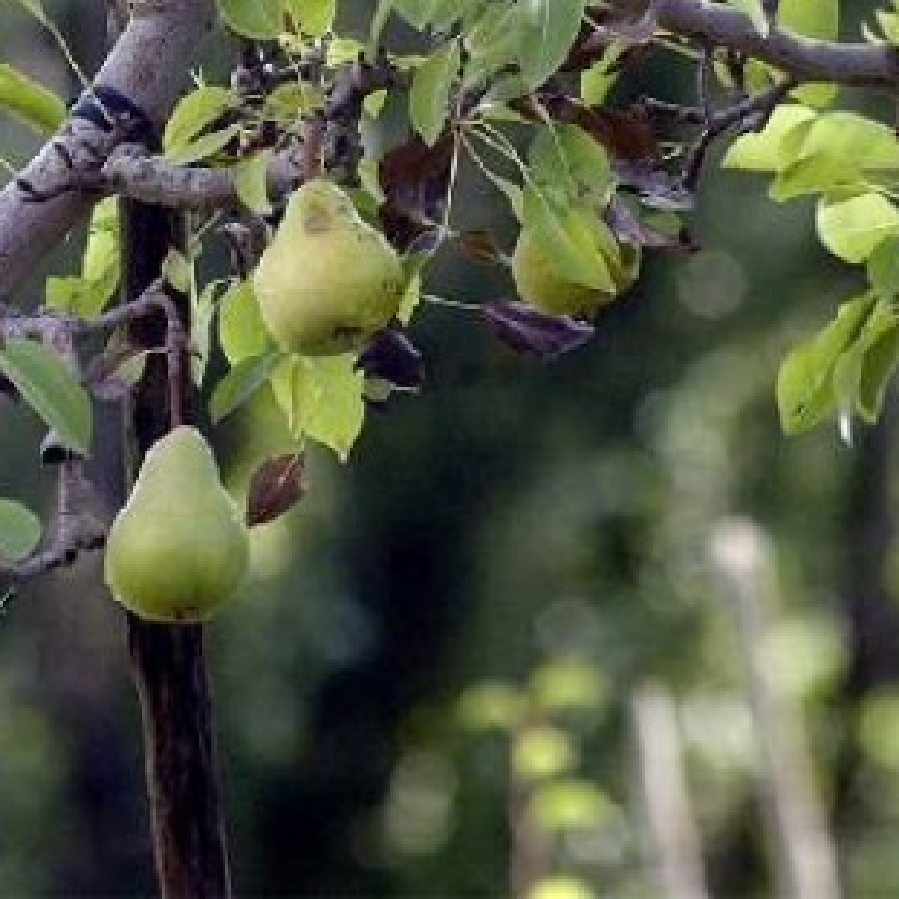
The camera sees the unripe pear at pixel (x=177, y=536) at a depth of 1.96 m.
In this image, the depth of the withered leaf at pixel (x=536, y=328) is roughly 2.08 m.
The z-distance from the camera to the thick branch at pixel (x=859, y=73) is 2.13 m.
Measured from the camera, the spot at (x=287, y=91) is 2.05 m away.
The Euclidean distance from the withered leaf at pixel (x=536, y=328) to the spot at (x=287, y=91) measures 0.16 m.
